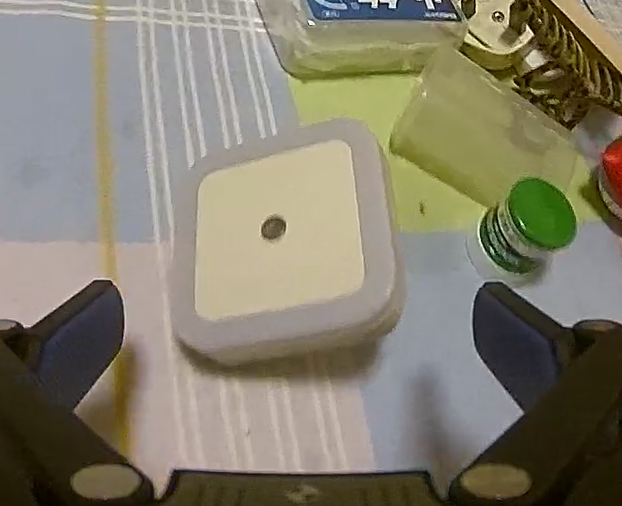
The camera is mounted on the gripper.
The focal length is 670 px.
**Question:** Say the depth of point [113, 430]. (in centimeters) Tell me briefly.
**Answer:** Its depth is about 18.3 cm.

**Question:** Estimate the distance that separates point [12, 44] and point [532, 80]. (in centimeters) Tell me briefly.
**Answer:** ~23.0 cm

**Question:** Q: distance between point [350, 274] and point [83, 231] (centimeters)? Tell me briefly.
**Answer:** Close to 9.0 cm.

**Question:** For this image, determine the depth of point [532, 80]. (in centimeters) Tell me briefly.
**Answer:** Maybe 29.6 cm.

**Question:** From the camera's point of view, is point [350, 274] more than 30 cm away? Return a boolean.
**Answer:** False

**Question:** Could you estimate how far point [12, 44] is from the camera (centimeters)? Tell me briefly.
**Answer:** Roughly 22.6 cm from the viewpoint.

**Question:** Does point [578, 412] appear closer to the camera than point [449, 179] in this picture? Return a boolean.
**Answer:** True

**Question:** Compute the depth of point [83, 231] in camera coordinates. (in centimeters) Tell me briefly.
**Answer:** It's 20.6 cm away.

